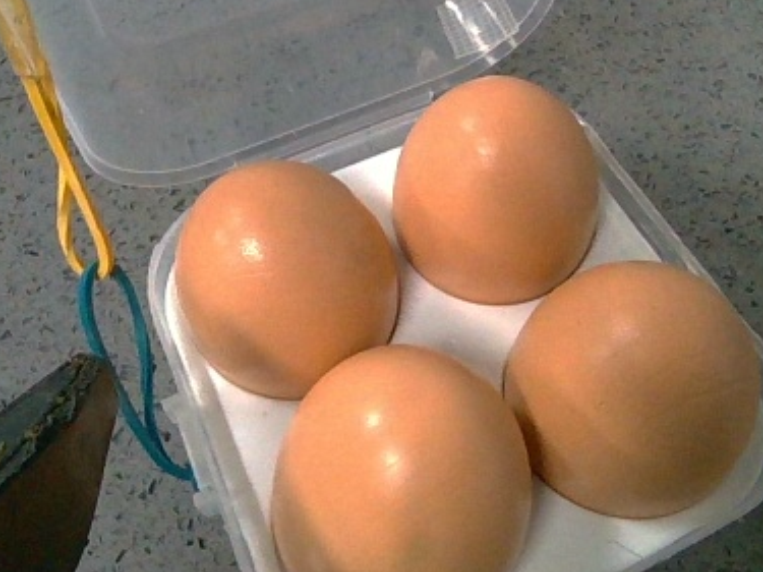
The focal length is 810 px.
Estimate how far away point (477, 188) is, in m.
0.144
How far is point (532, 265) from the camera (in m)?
0.147
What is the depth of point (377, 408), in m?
0.117
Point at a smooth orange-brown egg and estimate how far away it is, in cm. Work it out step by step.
Position in the image: (401, 475)
Endpoints: (285, 440), (516, 556)
Span in the image = √((516 - 285)² + (556 - 440)²) = 258 px
True span ≈ 3.8 cm
Distance from the camera = focal length × true span / span in the image = 810 × 3.8 / 258 = 11.9 cm
